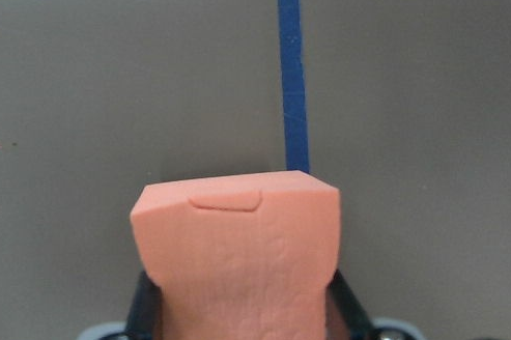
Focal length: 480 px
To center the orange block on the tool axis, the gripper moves 0.1 cm left and 2.2 cm up.
